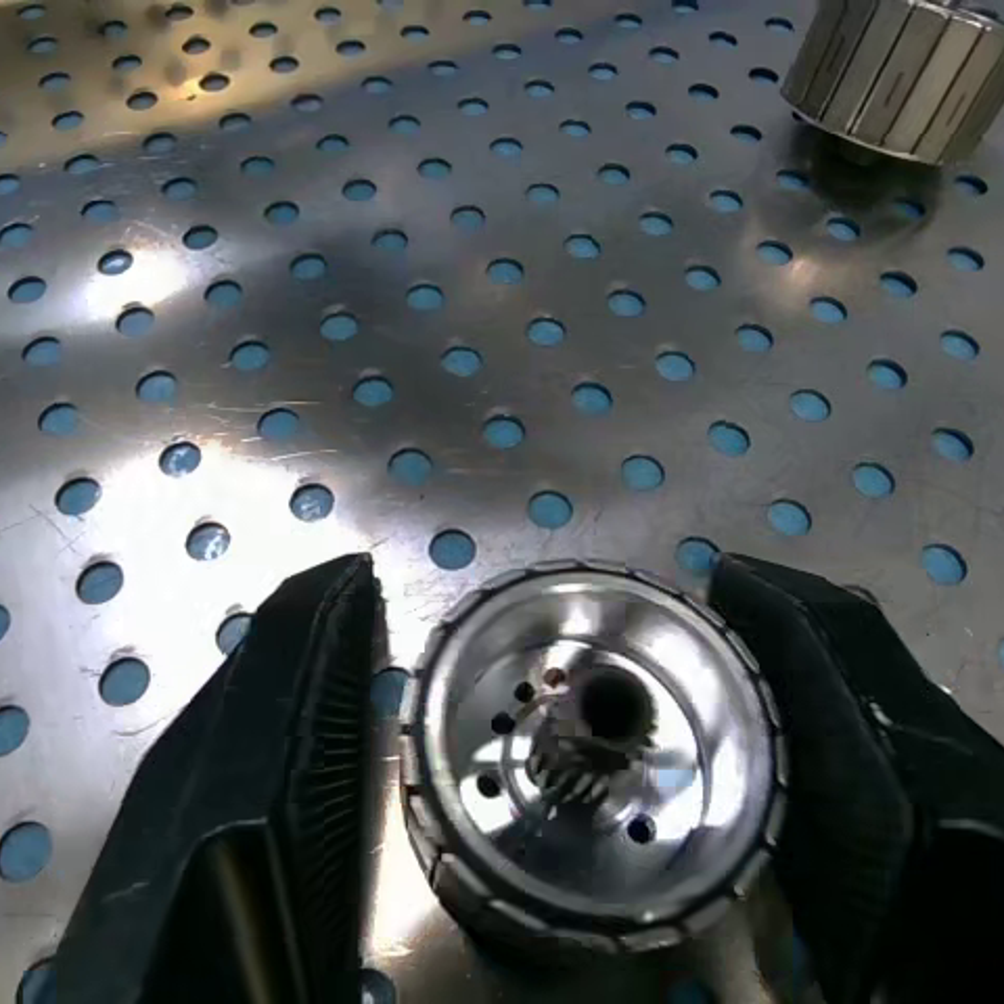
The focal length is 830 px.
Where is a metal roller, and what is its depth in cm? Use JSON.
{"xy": [906, 78], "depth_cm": 14.0}
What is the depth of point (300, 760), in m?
0.07
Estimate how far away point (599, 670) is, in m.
0.09
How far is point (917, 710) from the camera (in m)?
0.07
